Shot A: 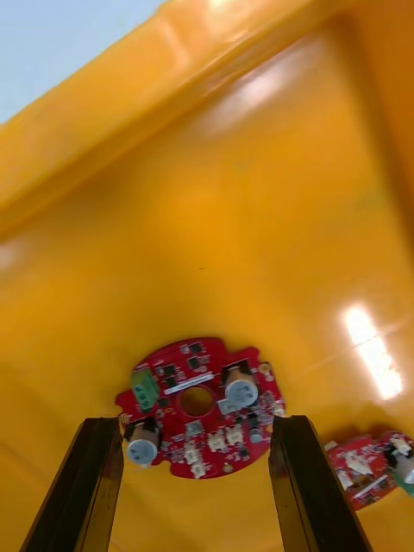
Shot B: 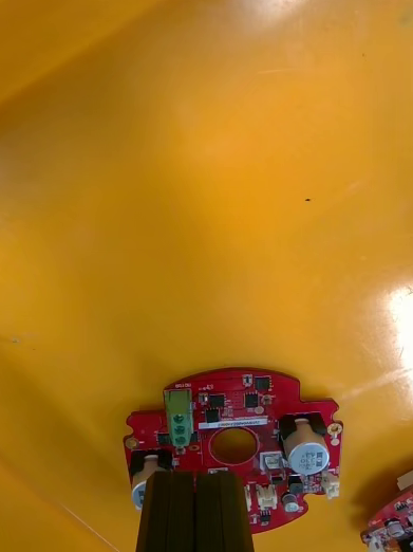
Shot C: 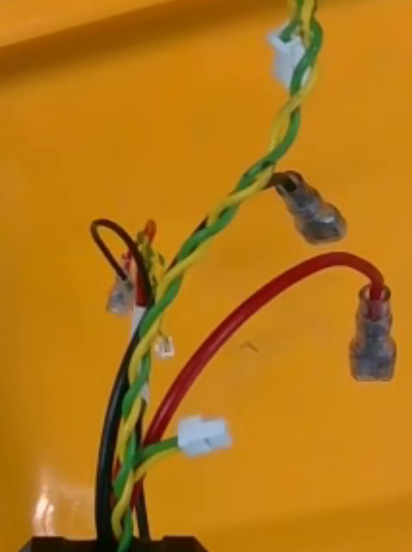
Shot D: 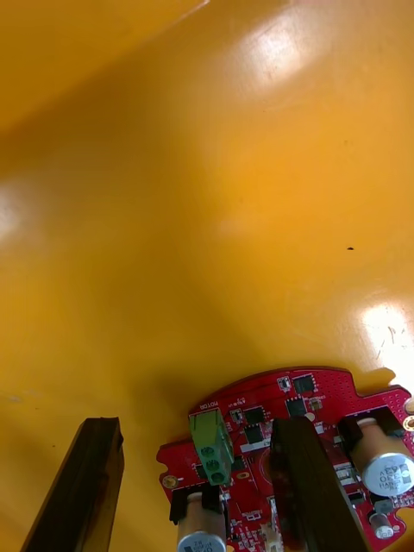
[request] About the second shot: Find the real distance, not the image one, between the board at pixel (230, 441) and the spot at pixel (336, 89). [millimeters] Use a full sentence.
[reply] The board at pixel (230, 441) and the spot at pixel (336, 89) are 136 millimetres apart.
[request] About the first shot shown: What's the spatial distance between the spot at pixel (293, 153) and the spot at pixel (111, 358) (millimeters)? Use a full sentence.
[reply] The vector from the spot at pixel (293, 153) to the spot at pixel (111, 358) has a length of 139 millimetres.
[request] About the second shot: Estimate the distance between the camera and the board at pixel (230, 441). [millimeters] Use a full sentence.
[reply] The depth of the board at pixel (230, 441) is 173 millimetres.
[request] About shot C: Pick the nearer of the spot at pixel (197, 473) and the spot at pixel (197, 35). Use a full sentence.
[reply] When the spot at pixel (197, 473) and the spot at pixel (197, 35) are compared by distance to the camera, the closer is the spot at pixel (197, 35).
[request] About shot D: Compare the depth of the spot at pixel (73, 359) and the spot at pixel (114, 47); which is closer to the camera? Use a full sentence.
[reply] Between the spot at pixel (73, 359) and the spot at pixel (114, 47), the one more in the foreground is the spot at pixel (114, 47).
